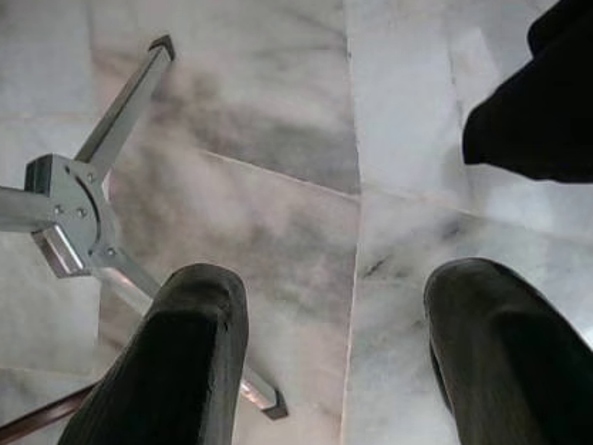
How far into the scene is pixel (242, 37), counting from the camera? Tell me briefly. Maybe 0.727 m.
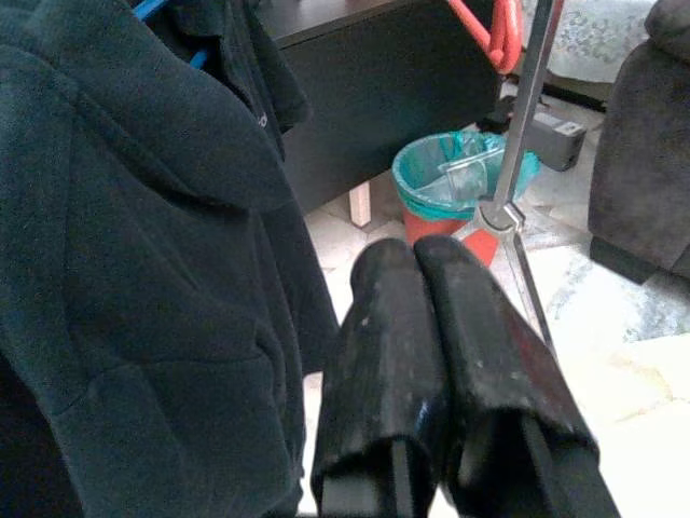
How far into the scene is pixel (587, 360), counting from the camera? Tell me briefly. Maybe 0.838 m.
